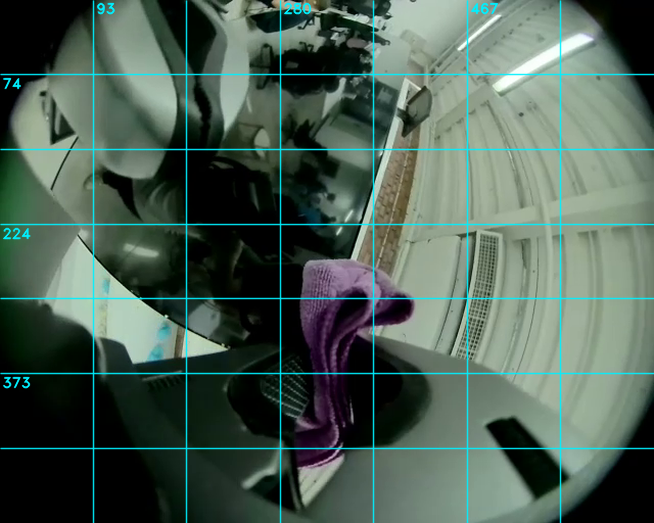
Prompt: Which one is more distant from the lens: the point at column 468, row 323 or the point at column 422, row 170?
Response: the point at column 422, row 170

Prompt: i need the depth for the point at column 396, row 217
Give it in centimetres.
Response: 145 cm

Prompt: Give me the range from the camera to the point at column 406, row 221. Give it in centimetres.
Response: 145 cm

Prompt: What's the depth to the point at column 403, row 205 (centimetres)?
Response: 149 cm

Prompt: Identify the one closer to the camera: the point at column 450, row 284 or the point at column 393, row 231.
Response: the point at column 450, row 284

